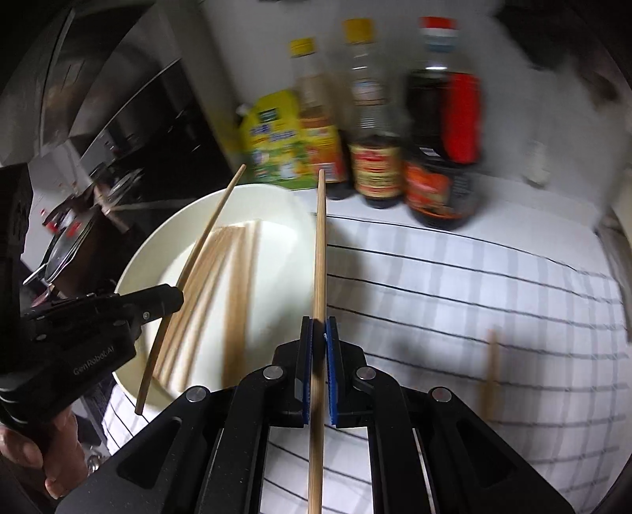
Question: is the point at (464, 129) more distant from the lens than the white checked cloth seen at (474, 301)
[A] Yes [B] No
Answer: B

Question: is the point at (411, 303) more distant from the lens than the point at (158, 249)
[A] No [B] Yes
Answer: A

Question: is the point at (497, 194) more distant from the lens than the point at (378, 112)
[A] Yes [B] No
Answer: A

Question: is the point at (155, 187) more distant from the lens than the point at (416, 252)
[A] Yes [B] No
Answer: A

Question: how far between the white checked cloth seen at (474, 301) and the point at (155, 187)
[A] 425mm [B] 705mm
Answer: B

